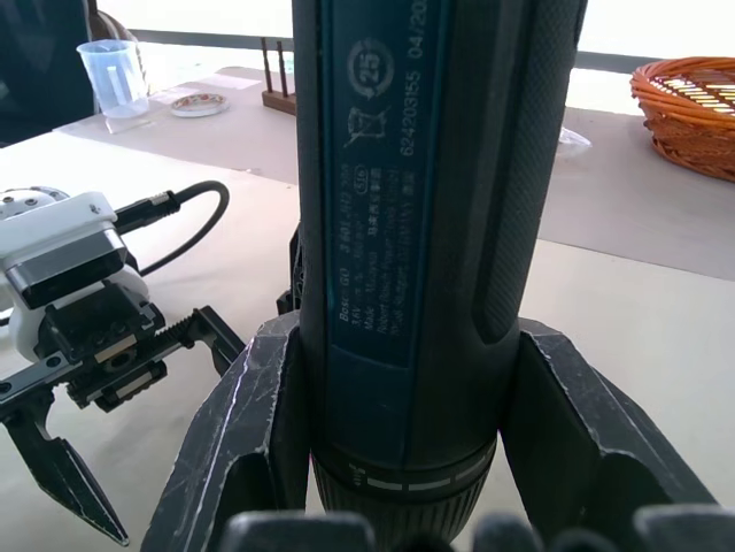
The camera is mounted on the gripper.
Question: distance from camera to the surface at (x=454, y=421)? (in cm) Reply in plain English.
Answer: I'd say 7.2 centimetres.

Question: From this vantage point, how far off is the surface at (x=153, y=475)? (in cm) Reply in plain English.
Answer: That's 21.9 centimetres.

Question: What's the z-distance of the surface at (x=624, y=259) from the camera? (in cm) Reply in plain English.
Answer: Roughly 35.3 centimetres.

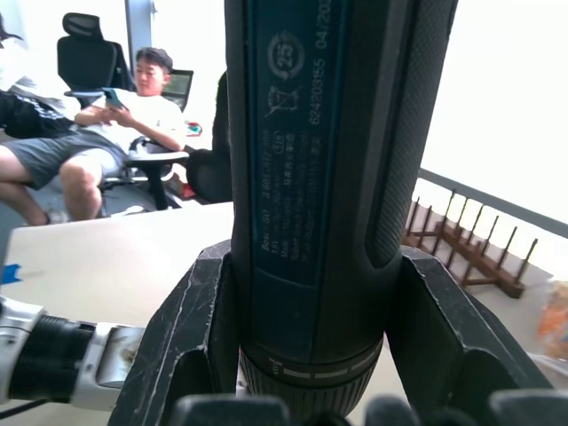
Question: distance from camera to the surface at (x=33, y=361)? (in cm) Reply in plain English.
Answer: I'd say 24.2 centimetres.

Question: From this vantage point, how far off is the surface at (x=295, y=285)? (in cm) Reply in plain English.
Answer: That's 6.6 centimetres.

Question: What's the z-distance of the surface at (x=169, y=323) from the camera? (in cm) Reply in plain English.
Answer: Roughly 6.2 centimetres.

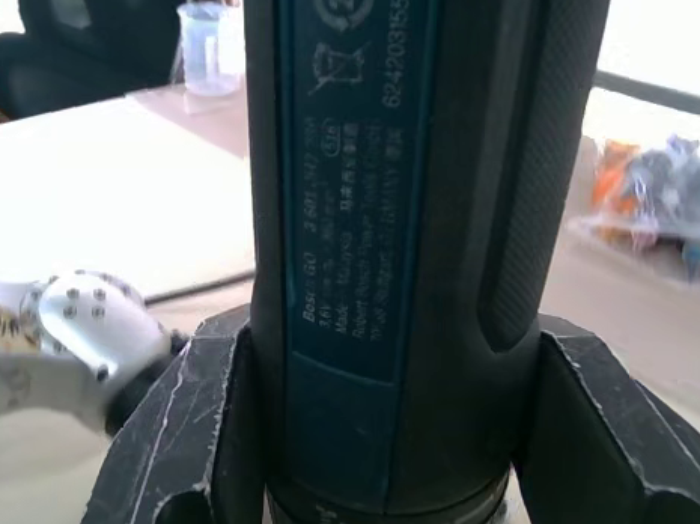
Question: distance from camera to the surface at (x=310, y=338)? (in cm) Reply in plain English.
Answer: I'd say 6.7 centimetres.

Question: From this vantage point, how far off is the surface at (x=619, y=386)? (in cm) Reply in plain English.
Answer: That's 6.8 centimetres.

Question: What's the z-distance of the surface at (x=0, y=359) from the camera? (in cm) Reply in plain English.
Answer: Roughly 22.7 centimetres.

